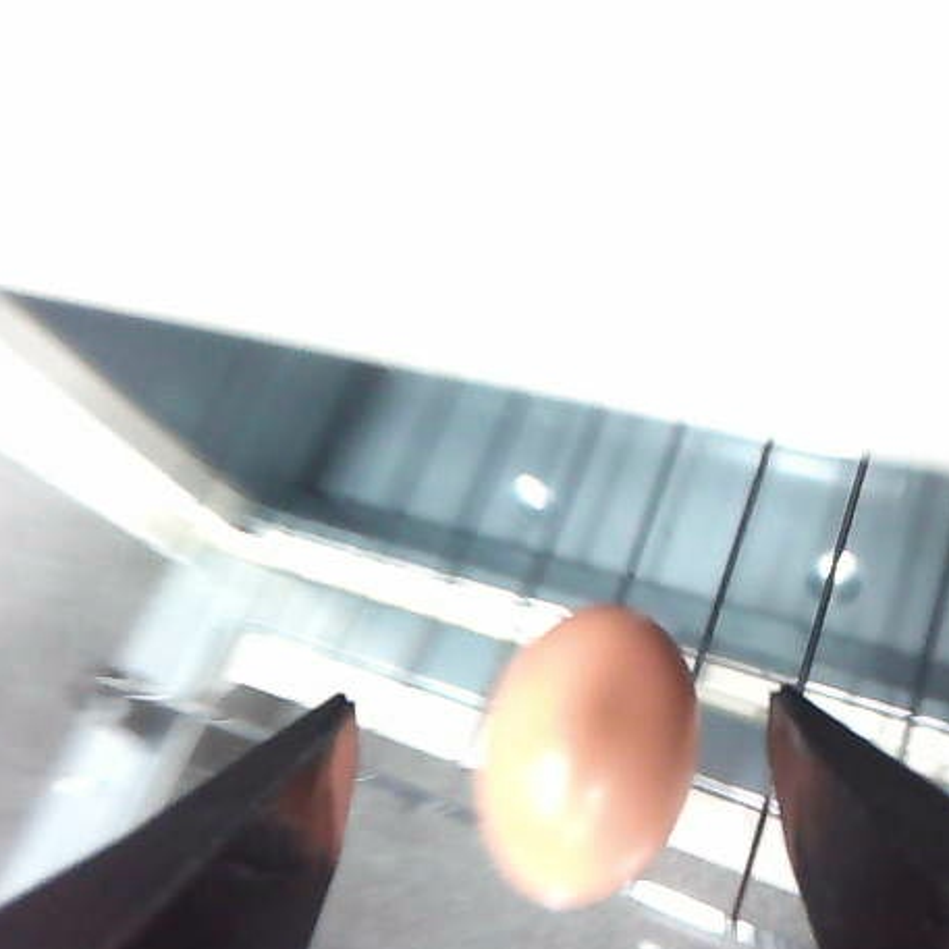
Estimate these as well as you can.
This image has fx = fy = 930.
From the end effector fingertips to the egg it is 2 in.
